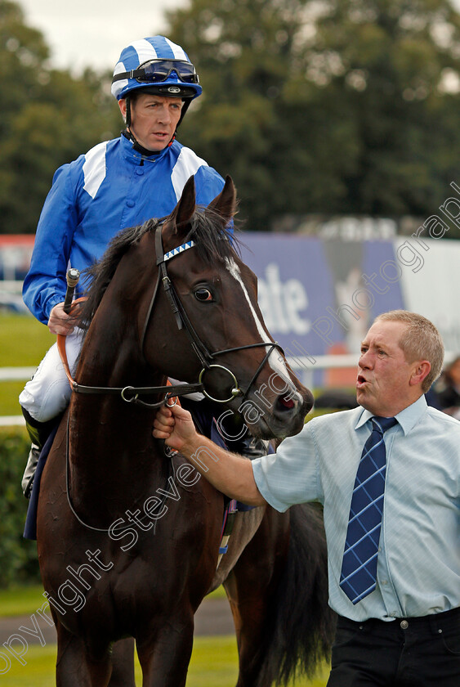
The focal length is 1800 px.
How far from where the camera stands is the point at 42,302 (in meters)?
6.54

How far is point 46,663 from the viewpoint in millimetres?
10836

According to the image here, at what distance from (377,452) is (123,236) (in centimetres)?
110

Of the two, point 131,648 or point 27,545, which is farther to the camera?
point 27,545

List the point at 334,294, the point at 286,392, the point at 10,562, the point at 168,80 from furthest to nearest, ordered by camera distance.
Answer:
the point at 334,294
the point at 10,562
the point at 168,80
the point at 286,392

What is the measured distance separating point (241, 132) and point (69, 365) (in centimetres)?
7240

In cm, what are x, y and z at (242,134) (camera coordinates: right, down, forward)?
(53, -909, 7844)

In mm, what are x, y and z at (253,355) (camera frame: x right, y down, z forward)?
(70, 35, 5285)

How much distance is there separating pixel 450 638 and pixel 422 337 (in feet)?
3.09

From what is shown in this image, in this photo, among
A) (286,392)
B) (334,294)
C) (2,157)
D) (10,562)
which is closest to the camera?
(286,392)

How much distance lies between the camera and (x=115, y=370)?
19.1 ft

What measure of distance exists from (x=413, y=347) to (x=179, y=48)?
5.88 feet

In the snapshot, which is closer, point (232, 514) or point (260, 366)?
point (260, 366)

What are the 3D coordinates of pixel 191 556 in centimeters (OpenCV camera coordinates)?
(-13, 73, 620)

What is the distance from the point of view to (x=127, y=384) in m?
5.81

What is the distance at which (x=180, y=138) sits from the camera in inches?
3012

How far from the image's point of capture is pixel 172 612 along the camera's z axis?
604 cm

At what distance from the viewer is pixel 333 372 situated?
74.1 feet

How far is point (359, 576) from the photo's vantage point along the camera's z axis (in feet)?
17.7

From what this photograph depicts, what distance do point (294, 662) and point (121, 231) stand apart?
2856mm

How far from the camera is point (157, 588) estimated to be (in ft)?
19.6

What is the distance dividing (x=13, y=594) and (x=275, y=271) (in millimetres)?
8808
